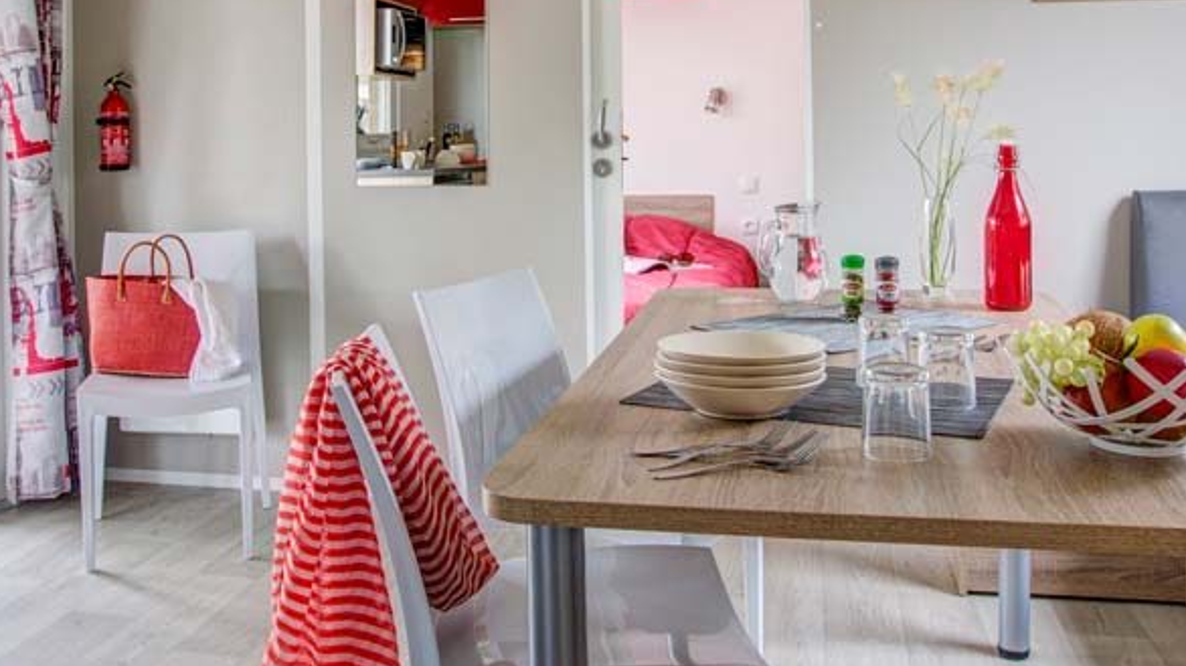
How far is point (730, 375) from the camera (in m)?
1.490
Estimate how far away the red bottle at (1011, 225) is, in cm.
217.0
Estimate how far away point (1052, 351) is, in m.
1.301
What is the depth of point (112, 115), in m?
3.885
